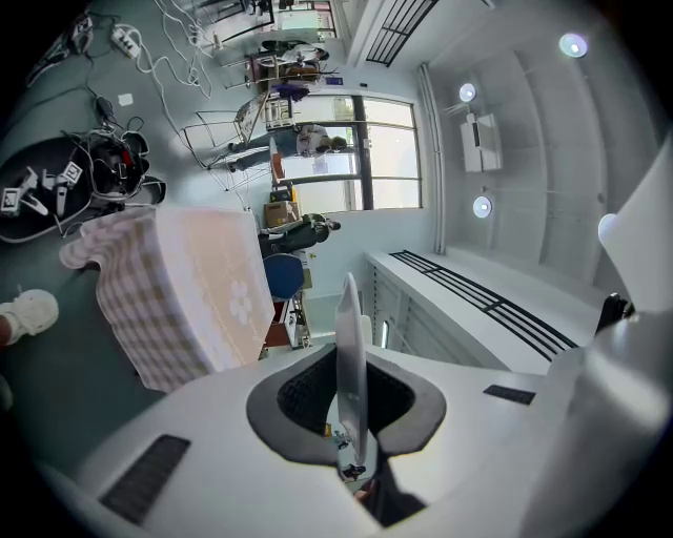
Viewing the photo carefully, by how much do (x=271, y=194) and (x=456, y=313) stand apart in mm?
4189

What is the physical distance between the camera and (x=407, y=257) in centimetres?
405.3

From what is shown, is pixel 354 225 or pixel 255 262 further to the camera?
pixel 354 225

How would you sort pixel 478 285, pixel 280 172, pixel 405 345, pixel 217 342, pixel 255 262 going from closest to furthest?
1. pixel 217 342
2. pixel 255 262
3. pixel 280 172
4. pixel 478 285
5. pixel 405 345

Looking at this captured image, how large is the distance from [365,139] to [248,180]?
333.6 centimetres

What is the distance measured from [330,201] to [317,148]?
252.4 centimetres

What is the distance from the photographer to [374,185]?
414.7 cm

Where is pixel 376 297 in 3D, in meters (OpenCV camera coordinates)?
(1.178, 0.938, 4.644)

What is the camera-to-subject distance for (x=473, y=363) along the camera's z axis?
139.8 cm

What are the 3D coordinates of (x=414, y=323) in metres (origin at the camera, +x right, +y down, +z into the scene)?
(1.429, 1.049, 2.684)

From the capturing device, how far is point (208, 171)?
114.1cm

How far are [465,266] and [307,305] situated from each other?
436.2 cm

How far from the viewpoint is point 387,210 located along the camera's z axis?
4.173 metres

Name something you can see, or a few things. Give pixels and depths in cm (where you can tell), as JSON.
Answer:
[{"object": "table", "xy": [201, 285], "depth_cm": 33.9}, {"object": "plate", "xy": [349, 327]}]

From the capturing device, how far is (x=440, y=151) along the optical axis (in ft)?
11.115

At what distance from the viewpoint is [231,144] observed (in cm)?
148.7

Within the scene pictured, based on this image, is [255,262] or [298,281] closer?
[255,262]

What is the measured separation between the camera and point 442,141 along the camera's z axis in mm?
3206
